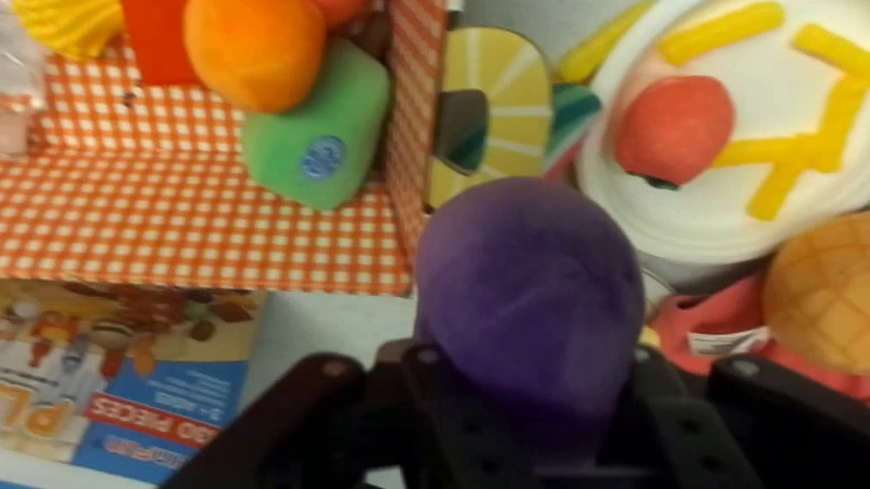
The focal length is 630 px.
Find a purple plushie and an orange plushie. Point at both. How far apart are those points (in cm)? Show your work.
Purple plushie: pixel (531, 299), depth ~ 11.8 cm
Orange plushie: pixel (255, 27), depth ~ 23.6 cm
Gap in the image plane ~ 11.8 cm
Depth gap = 23.6 - 11.8 = 11.8 cm
Distance = sqrt(gap in the image plane**2 + depth gap**2) = sqrt(11.8**2 + 11.8**2) = 16.7 cm
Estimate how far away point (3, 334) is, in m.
0.313
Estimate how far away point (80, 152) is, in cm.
35.9
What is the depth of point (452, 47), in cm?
22.6
